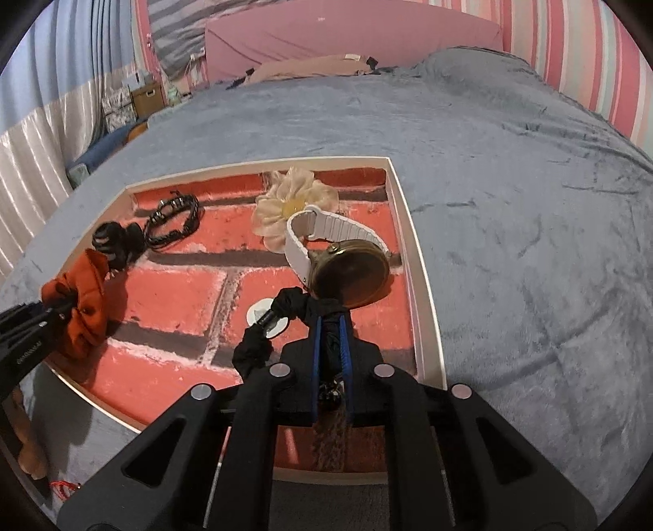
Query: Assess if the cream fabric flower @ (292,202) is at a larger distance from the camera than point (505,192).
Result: No.
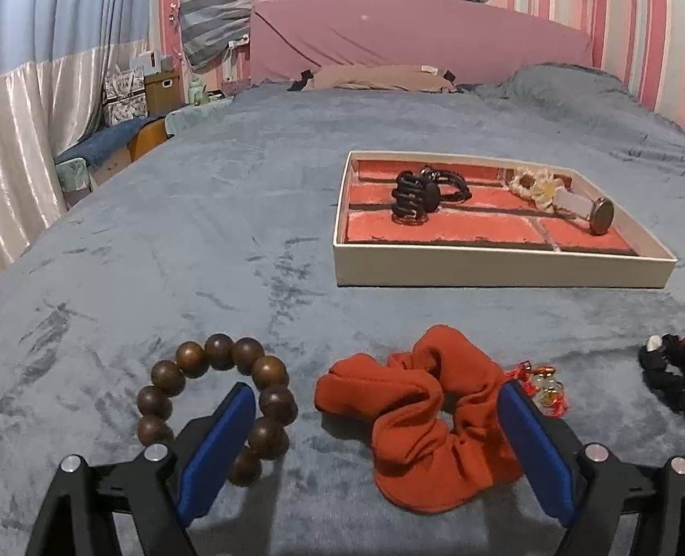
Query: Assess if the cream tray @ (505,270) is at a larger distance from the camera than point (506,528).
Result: Yes.
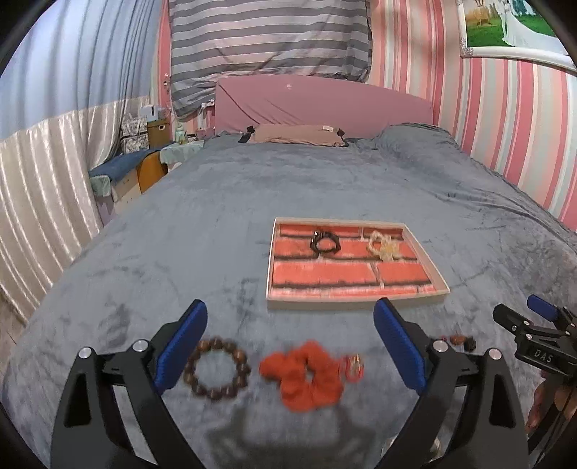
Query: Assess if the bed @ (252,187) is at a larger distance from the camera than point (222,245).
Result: Yes.
